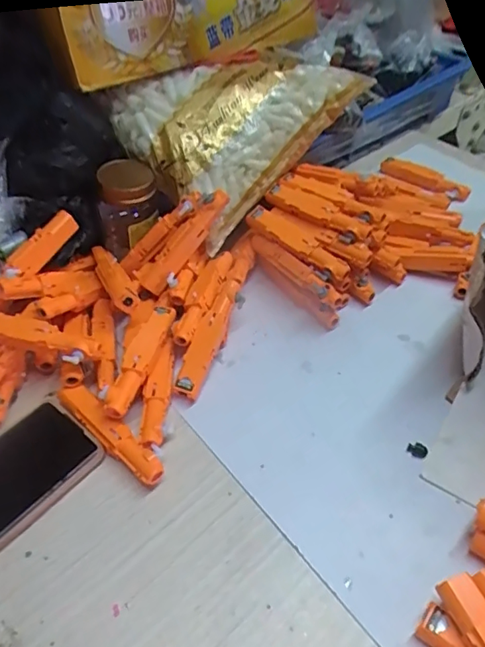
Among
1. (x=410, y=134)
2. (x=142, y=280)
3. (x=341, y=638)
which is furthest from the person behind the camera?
(x=410, y=134)

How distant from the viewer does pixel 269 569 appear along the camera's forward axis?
1.167 ft

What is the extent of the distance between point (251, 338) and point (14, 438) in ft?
0.74

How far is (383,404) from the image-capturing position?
1.463ft

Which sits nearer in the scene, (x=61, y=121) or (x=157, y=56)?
(x=61, y=121)

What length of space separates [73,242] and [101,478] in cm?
24.1

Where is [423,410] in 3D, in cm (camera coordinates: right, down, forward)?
(15.5, 7.4, 43.9)

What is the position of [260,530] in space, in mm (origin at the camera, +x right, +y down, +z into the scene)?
(13, 151, 374)

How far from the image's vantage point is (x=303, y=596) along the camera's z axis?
0.34m

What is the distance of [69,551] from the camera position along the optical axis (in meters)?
0.36

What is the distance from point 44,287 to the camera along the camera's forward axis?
46.4 centimetres

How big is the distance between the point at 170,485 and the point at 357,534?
14.3 centimetres

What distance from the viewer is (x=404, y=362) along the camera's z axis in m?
0.48

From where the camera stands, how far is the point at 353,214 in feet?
1.74

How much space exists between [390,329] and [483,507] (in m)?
0.20

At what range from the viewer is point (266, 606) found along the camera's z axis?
1.114 ft

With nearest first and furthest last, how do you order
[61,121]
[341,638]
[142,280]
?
[341,638] < [61,121] < [142,280]

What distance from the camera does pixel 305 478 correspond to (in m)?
0.40

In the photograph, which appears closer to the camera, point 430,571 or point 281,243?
point 430,571

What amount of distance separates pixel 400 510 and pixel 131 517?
200mm

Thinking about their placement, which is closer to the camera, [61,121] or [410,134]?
[61,121]

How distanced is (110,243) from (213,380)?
7.71 inches

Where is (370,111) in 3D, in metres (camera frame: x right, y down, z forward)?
(0.170, -0.282, 0.684)
